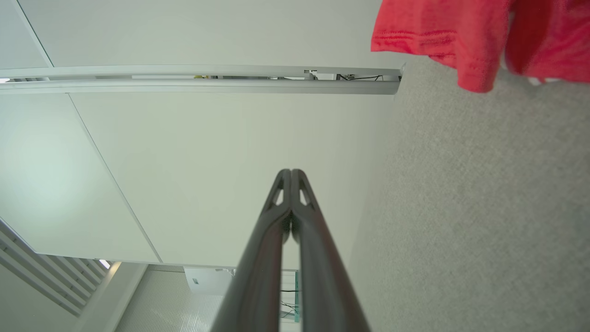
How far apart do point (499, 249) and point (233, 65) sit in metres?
0.659

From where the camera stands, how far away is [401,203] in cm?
29.9

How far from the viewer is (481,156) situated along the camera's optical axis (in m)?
0.164

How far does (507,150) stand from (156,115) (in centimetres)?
84.0

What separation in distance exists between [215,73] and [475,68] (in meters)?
0.658

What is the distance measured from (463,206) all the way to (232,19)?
2.037 feet

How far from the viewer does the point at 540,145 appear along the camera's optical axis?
12.1cm

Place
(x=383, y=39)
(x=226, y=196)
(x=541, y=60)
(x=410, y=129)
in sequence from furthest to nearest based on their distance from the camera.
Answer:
1. (x=226, y=196)
2. (x=410, y=129)
3. (x=383, y=39)
4. (x=541, y=60)

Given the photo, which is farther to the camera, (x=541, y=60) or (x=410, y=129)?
(x=410, y=129)

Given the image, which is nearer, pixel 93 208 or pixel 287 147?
pixel 287 147

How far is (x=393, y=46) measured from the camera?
188 millimetres

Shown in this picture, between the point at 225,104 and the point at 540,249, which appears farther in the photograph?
the point at 225,104

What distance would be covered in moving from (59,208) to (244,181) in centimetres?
95.3

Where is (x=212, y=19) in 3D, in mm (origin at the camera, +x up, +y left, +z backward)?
(360, 207, -565)

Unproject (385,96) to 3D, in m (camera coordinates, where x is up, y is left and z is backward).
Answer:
(0.188, -0.260, -0.647)

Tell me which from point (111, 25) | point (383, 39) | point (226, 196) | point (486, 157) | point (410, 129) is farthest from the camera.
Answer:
point (226, 196)

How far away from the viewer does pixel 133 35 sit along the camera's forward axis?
1.957ft

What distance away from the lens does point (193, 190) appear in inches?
36.01

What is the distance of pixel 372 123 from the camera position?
696mm

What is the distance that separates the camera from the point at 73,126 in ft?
2.504

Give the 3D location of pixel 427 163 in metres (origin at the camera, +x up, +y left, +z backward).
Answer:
(-0.002, -0.141, -0.238)

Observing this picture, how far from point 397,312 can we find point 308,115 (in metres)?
0.537

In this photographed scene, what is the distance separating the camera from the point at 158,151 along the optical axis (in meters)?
0.811
